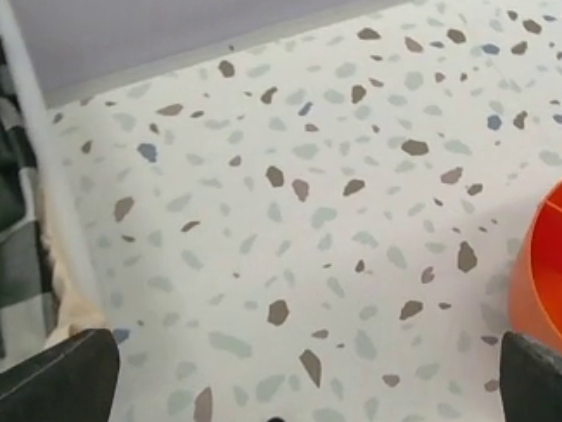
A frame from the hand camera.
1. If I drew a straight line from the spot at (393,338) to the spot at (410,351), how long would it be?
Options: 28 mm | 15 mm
15 mm
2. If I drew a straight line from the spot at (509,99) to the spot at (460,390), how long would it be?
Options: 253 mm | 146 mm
253 mm
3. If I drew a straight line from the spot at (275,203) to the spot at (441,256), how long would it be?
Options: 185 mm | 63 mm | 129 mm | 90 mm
129 mm
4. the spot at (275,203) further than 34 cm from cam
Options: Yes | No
Yes
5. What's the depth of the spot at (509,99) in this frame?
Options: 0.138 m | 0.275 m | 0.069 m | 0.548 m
0.548 m
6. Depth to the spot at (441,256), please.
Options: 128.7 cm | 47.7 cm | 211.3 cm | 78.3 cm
47.7 cm
